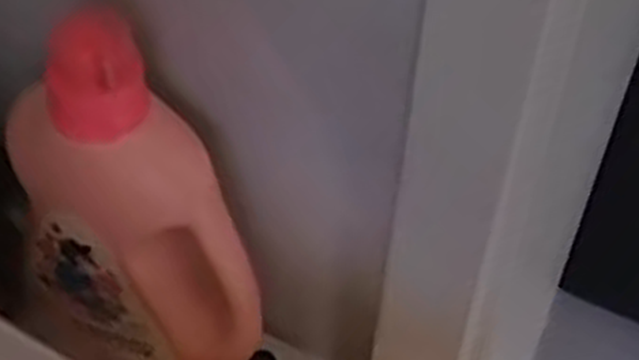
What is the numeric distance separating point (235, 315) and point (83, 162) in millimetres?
120

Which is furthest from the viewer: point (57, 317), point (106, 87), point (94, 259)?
point (57, 317)

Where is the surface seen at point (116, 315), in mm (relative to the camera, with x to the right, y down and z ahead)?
(-109, 73, 574)

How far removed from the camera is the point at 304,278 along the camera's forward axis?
618 millimetres

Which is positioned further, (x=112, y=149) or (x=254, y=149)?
(x=254, y=149)

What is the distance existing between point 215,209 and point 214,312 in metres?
0.064

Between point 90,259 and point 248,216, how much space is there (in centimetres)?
10.0

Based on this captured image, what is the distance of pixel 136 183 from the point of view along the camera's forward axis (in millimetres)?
517

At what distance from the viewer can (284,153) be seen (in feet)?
1.855

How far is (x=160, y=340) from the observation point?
1.886ft

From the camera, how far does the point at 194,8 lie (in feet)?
1.742

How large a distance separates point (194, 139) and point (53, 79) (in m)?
0.073

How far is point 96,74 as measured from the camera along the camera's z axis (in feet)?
1.580

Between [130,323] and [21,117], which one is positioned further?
[130,323]

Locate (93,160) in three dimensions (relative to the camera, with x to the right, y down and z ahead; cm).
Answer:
(-10.8, -0.9, 50.8)

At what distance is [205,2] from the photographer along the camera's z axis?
0.524m

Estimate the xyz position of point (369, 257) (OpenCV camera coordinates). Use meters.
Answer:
(0.027, 0.042, 0.589)

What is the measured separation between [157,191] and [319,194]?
9.6 cm

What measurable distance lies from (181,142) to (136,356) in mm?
144

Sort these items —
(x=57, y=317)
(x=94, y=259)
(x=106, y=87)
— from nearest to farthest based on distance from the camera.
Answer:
(x=106, y=87), (x=94, y=259), (x=57, y=317)

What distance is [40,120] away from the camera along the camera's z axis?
0.506 metres

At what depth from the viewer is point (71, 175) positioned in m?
0.514
